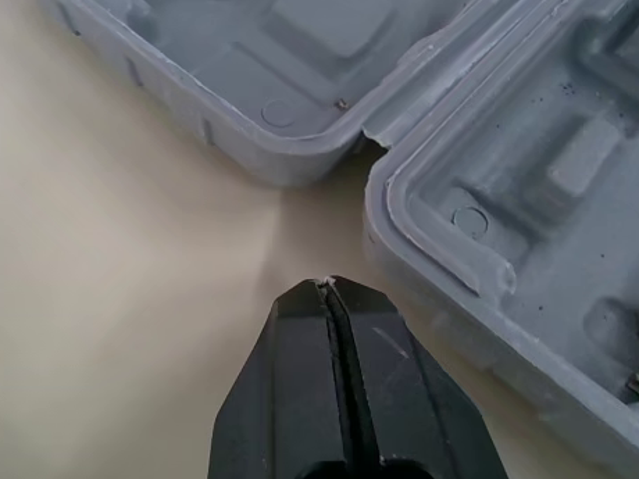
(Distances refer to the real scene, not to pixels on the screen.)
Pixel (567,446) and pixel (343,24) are 11 cm apart.
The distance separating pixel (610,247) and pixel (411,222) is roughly 5 cm.
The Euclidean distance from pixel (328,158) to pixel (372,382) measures 6 cm.
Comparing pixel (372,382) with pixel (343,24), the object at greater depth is pixel (343,24).
